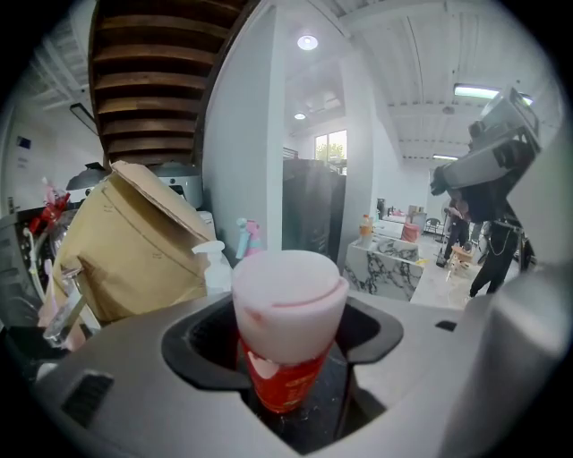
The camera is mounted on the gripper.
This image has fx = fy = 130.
Query: What distance is the spot at pixel (174,208) from the camera at? Report lengths in mm. Answer in a sentence.
Result: The spot at pixel (174,208) is at a depth of 227 mm.
Query: What depth would a depth sensor at the camera report for the spot at pixel (408,245)? Report lengths in mm. Answer in a sentence.
Result: Measured from the camera, the spot at pixel (408,245) is 834 mm away.
Query: Give an estimate of the distance between the spot at pixel (408,245) and the spot at pixel (174,208). Report lengths in mm. Answer in a sentence.
Result: Measured in 3D, the distance from the spot at pixel (408,245) to the spot at pixel (174,208) is 1353 mm.
Query: Find out if the spot at pixel (235,236) is farther than 2000 mm from the camera
Reply YES or NO.
Result: NO
